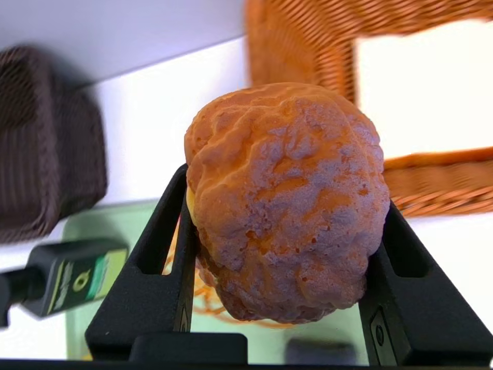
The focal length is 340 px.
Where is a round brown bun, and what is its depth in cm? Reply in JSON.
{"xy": [289, 191], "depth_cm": 8.0}
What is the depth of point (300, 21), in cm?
28.5
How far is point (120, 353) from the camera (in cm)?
6.9
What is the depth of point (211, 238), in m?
0.09
